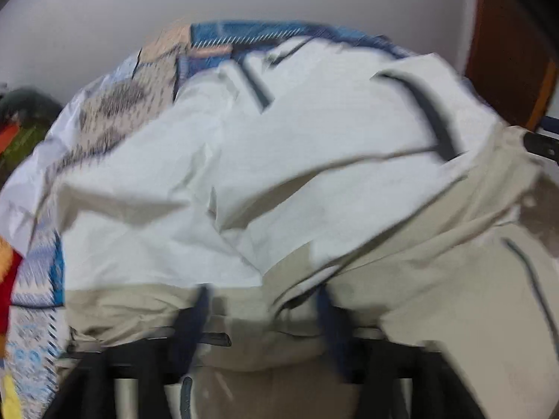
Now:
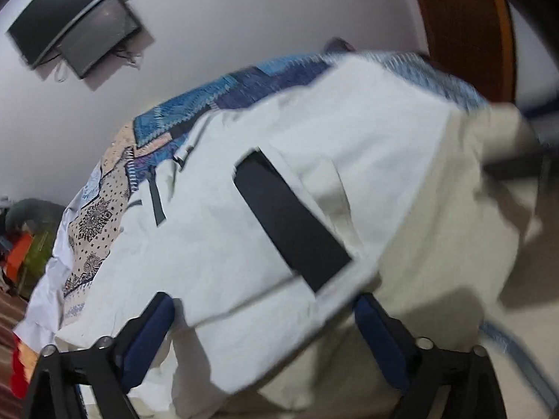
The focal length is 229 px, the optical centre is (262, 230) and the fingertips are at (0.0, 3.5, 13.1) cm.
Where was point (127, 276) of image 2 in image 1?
[198, 129]
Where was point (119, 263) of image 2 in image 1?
[181, 121]
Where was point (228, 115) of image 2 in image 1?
[333, 45]
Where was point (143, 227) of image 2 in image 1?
[226, 96]
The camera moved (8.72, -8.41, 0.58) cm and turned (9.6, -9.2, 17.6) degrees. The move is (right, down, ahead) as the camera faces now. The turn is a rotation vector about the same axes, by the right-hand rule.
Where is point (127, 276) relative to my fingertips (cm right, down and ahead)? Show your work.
Same point in image 1: (198, 129)
Lens distortion: too large to triangulate
Estimated depth ≈ 19.3 cm
Right of the camera ≈ -13.3 cm
Down from the camera ≈ 4.5 cm
From the fingertips = (right, down, depth) - fingertips = (-13.3, 4.5, 19.3) - (0.0, 3.5, 13.1) = (-13.3, 1.0, 6.2) cm
Between the fingers? no
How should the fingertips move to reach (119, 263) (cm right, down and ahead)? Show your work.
Same point in image 1: (181, 121)
Lens distortion: too large to triangulate
Estimated depth ≈ 21.2 cm
Right of the camera ≈ -15.5 cm
Down from the camera ≈ 3.6 cm
From the fingertips = (right, down, depth) - fingertips = (-15.5, 3.6, 21.2) - (0.0, 3.5, 13.1) = (-15.5, 0.1, 8.1) cm
Between the fingers? no
